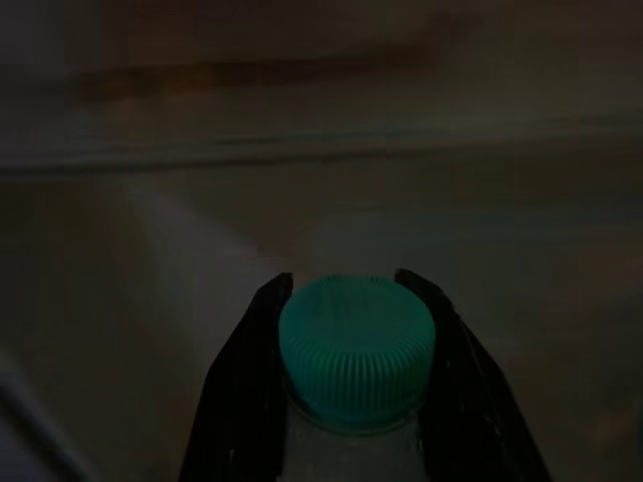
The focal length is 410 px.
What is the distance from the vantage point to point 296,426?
0.236 feet

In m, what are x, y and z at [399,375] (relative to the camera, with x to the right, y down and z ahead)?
(0.012, 0.021, 0.064)

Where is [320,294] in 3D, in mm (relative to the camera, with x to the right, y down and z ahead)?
(-1, 10, 75)

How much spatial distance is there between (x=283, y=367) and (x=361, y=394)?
15 millimetres

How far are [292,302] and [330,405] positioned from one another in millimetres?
19

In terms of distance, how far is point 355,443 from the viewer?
0.071m

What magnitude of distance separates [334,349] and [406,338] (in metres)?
0.012

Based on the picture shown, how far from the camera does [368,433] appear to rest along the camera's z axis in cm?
7.0

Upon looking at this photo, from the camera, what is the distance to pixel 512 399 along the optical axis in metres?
0.066

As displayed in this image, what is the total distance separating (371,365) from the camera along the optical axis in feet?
0.207

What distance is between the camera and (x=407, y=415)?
0.070m

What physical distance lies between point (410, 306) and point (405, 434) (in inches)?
0.88

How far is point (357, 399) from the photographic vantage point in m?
0.065

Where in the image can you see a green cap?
(356, 352)

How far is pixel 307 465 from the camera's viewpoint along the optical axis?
7.2 centimetres
